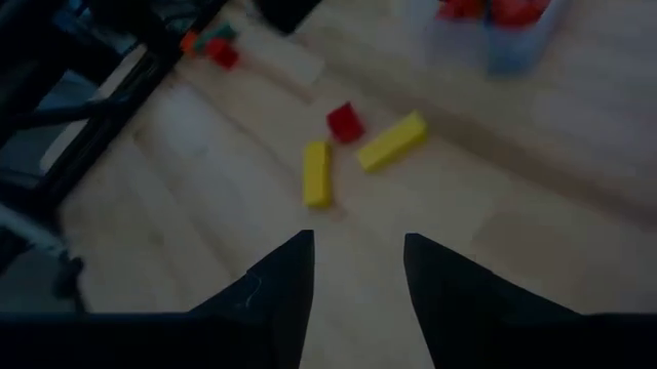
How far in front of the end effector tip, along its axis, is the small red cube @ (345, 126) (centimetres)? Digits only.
25.2
